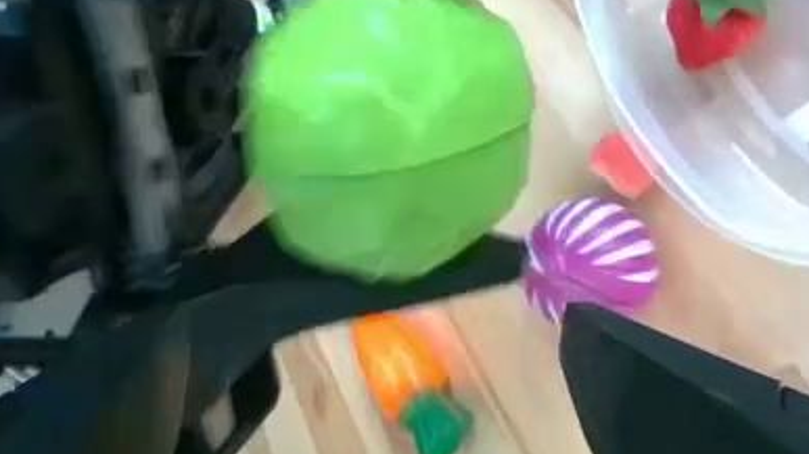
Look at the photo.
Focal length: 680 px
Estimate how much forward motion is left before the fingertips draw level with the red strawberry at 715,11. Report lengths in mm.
152
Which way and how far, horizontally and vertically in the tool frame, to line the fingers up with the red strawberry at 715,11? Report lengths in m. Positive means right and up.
0.125, 0.041
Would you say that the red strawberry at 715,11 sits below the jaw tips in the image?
no
